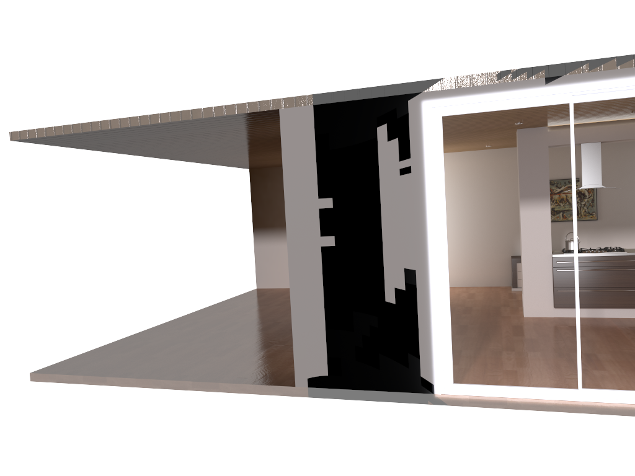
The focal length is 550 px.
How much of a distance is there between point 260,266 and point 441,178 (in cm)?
801

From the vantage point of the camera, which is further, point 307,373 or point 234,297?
point 234,297

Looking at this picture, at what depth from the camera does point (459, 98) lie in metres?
4.73

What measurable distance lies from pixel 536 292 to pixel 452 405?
3602mm

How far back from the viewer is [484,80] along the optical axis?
4.66 m

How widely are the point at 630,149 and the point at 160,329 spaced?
8.78 metres

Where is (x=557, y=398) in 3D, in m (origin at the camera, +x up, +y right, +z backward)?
(-1.36, 2.03, -4.65)

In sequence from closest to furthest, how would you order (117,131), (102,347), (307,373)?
(307,373) → (117,131) → (102,347)

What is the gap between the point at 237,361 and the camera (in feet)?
21.2

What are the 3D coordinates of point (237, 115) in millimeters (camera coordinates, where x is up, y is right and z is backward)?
(1220, -800, -5477)

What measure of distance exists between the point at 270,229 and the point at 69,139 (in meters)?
6.23

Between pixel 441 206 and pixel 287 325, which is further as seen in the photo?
pixel 287 325

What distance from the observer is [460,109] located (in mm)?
4764

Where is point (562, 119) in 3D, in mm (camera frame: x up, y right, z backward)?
(1526, 3160, -7103)

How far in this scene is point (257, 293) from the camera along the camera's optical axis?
1172 cm

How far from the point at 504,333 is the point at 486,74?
3.70 meters

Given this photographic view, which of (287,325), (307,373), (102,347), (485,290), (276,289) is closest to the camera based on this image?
(307,373)

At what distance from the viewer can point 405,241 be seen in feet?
16.3

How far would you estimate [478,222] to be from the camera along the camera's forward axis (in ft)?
35.7

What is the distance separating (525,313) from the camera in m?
7.95

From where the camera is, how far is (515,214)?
10664 mm

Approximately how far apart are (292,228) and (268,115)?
3.97 ft

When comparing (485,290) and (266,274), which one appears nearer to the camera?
(485,290)
